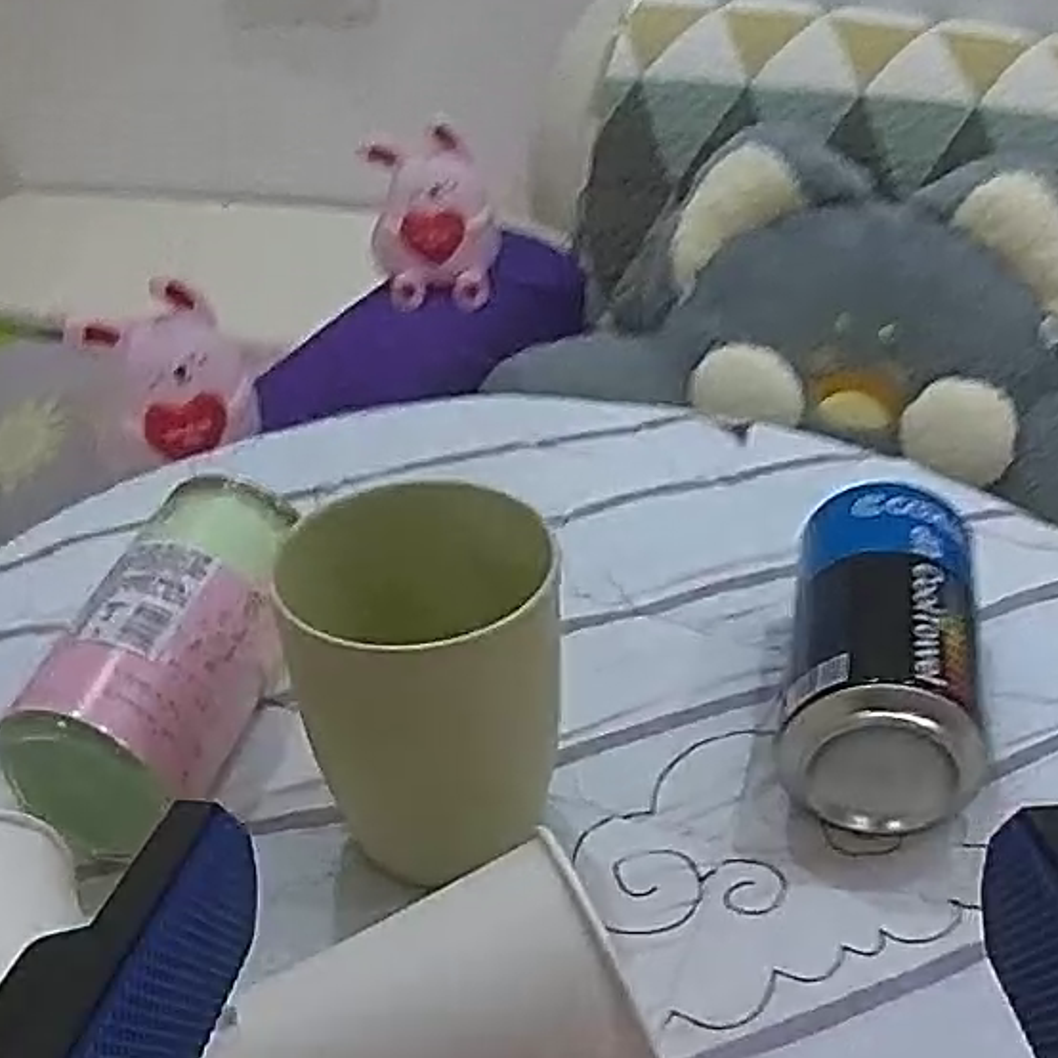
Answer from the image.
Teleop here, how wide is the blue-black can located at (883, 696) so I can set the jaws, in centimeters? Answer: About 5.7 cm, judging by the image.
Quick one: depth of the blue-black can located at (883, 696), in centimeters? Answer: Close to 32.5 cm.
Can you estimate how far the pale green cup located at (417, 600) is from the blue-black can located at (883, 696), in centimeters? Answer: That's roughly 13.8 cm.
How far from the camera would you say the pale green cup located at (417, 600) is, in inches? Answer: It's about 13.6 in away.
